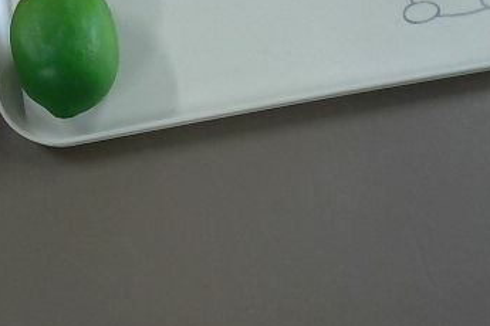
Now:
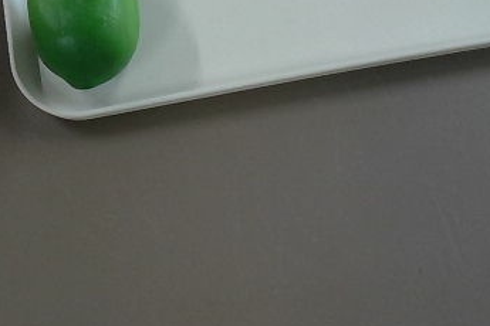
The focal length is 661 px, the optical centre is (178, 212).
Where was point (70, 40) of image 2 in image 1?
[51, 72]
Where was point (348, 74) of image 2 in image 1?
[320, 102]
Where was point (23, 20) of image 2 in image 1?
[6, 52]
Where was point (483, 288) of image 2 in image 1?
[450, 308]
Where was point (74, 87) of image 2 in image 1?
[55, 116]
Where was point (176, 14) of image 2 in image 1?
[155, 45]
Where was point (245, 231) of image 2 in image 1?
[221, 254]
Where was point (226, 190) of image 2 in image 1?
[203, 215]
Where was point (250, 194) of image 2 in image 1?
[226, 219]
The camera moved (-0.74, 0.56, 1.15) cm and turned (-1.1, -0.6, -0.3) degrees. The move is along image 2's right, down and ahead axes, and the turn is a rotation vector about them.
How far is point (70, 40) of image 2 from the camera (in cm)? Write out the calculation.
Match in image 1: (51, 72)
Lens distortion: small
Corrected for the turn = (51, 72) rotated by (1.1, 0.6, 0.3) degrees = (58, 58)
Parallax in y = 58 − 40 = 18 px
Pixels from centre = 58 − 212 = -154 px
Depth = (focal length × move down − pixels from centre × move ahead) ÷ parallax = (661 × 0.56 − (-154) × 1.15) ÷ 18 = (370.16 − (-177.1)) ÷ 18 = 547.26 ÷ 18 = 30.4 cm
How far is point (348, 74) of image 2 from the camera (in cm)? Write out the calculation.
Match in image 1: (320, 102)
Lens distortion: small
Corrected for the turn = (320, 102) rotated by (1.1, 0.6, 0.3) degrees = (328, 89)
Parallax in x = 328 − 348 = -20 px
Pixels from centre = 328 − 178 = 150 px
Depth = (focal length × move right − pixels from centre × move ahead) ÷ parallax = (661 × (-0.74) − 150 × 1.15) ÷ (-20) = (-489.14 − 172.5) ÷ (-20) = -661.64 ÷ (-20) = 33.1 cm
